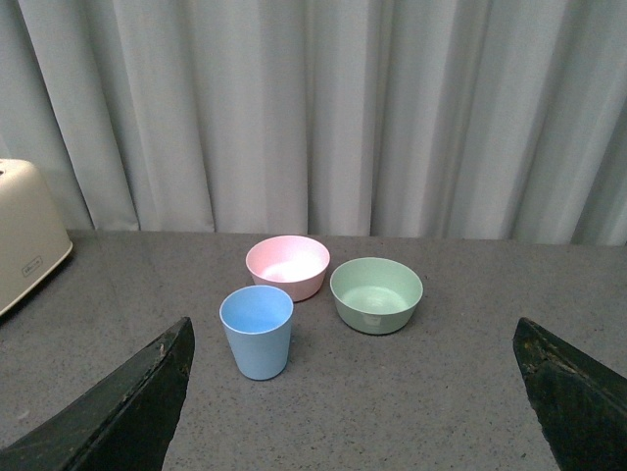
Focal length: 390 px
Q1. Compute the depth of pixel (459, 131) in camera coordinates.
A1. Approx. 65.4 centimeters.

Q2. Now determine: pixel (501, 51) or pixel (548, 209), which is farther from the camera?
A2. Pixel (548, 209).

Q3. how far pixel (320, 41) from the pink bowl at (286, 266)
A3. Approx. 33.8 centimeters.

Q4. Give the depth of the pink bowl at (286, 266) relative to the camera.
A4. Approx. 60.7 centimeters.

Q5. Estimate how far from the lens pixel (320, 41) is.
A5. Approx. 57.0 centimeters.

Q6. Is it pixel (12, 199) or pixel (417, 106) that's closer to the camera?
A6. Pixel (12, 199).

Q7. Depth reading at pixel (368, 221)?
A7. Approx. 71.0 centimeters.

